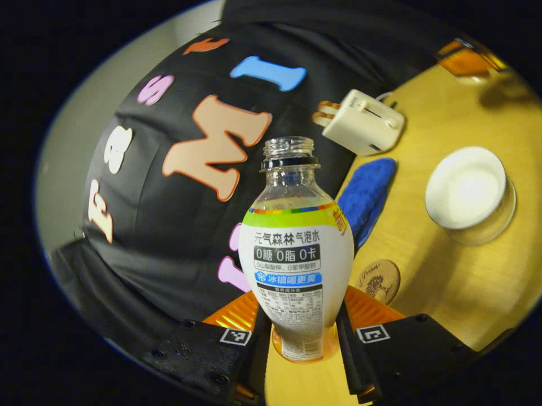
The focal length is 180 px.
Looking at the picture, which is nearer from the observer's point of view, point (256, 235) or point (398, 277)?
point (256, 235)

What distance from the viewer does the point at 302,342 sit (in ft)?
0.29

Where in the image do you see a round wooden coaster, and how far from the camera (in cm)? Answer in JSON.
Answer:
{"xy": [378, 280], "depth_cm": 18.5}

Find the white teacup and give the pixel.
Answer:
(468, 189)

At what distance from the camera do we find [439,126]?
0.577ft

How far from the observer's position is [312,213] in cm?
7.2

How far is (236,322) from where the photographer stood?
79 millimetres

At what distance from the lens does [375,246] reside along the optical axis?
0.791ft

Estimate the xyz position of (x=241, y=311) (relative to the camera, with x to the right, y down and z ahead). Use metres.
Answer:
(-0.021, 0.074, 0.091)

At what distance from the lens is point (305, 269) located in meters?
0.07

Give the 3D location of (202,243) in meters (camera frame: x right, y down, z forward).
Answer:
(-0.245, 0.160, 0.594)

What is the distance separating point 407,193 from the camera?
0.727 ft

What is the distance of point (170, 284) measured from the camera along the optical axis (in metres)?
0.58

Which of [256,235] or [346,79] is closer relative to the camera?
[256,235]

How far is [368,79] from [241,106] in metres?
0.49

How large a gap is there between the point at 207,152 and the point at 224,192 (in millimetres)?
157

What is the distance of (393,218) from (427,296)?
0.516ft

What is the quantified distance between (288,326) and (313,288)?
42 millimetres
